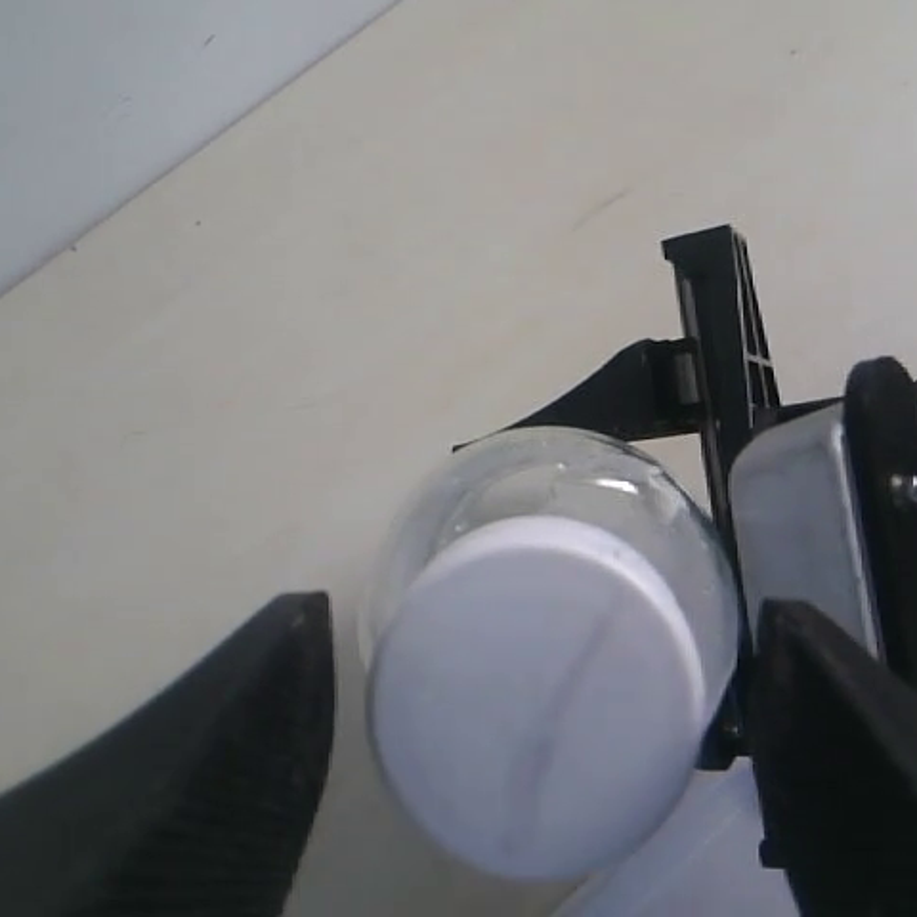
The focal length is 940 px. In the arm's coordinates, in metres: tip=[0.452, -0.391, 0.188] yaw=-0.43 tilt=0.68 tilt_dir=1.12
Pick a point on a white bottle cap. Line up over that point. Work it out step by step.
White bottle cap: pixel (541, 700)
Going straight down, the gripper lands at: (555, 667)
Gap right in the image ≈ -0.002 m
Gap up in the image ≈ -0.004 m
Image right, in the arm's axes = (cos(yaw), sin(yaw)) = (cos(-0.43), sin(-0.43)) = (0.909, -0.417)
Image up, in the arm's axes = (-sin(yaw), cos(yaw)) = (0.417, 0.909)
Move = gap right × image right + gap up × image up = -0.002 × (0.909, -0.417) + (-0.004) × (0.417, 0.909) = (-0.003, -0.003) m
Goal = tip + move = (0.452, -0.391) + (-0.003, -0.003) = (0.449, -0.394) m
Distance to move = √((-0.003)² + (-0.003)²) = 0.004 m
Already lined up (within 0.02 m)? 0.004 < 0.02, so yes
